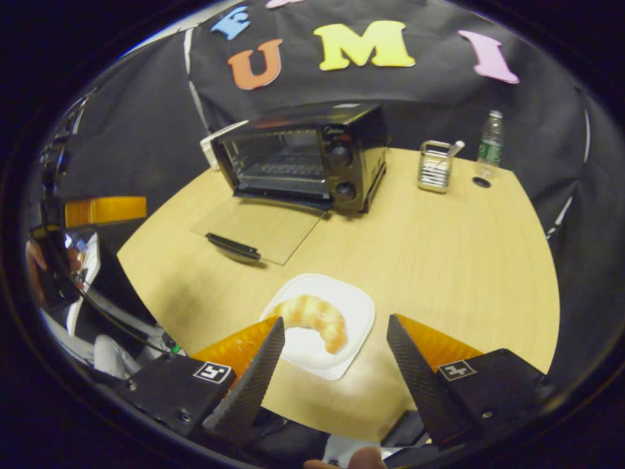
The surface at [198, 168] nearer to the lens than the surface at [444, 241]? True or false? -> false
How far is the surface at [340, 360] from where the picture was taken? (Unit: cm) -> 20.8
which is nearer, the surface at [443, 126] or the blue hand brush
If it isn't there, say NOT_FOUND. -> NOT_FOUND
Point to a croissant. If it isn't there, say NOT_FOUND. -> [314, 320]
